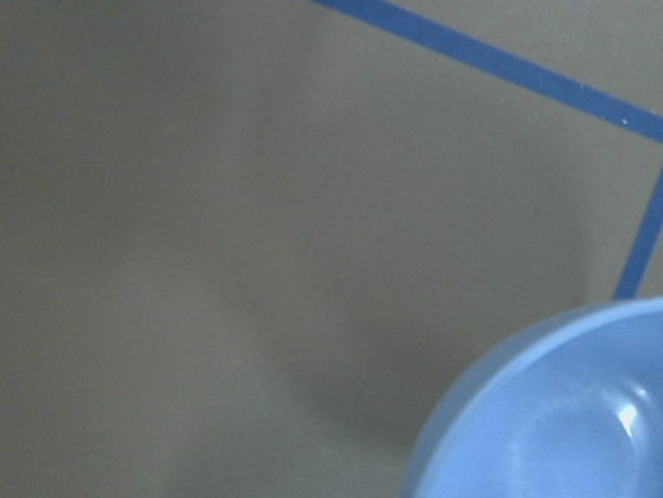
Prompt: Could you estimate how far the spot at pixel 347,303 is from the camera? Round it. Tell me briefly.
Response: 23 cm or so.

Prompt: Find the distance between the spot at pixel 463,135 and the camera. Round it. Answer in a sentence.
Response: It's 23 cm away.

Prompt: The spot at pixel 512,489 to the spot at pixel 32,342, how far? Round it. Answer in a sentence.
Response: They're about 17 cm apart.

Prompt: Is the distance from the camera to the spot at pixel 325,486 smaller than the distance from the camera to the spot at pixel 512,489? (yes/no)
Response: No

Prompt: Say the depth of the spot at pixel 194,49. Round it. Answer in a sentence.
Response: That's 21 cm.

Prompt: Compute the depth of the spot at pixel 32,342 in camera coordinates. Round it. Answer in a sentence.
Response: I'd estimate 22 cm.

